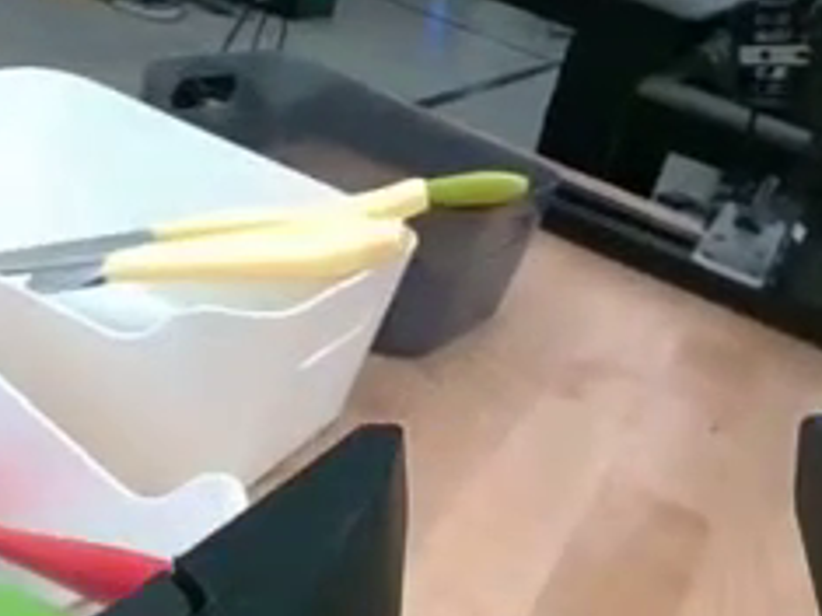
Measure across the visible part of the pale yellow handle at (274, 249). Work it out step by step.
Real span ≈ 10.9 cm
Edge pixels: (116, 253), (406, 246)
Span in the image = sqrt((406 - 116)^2 + (253 - 246)^2) = 290 px
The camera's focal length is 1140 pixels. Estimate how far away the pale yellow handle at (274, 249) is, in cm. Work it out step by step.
Depth = focal length * real span / span in the image = 1140 * 10.9 / 290 = 42.8 cm
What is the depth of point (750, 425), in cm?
58.1
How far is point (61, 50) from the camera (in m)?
3.540
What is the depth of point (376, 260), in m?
0.422
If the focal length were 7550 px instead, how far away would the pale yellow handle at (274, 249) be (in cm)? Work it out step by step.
Depth = focal length * real span / span in the image = 7550 * 10.9 / 290 = 283.8 cm
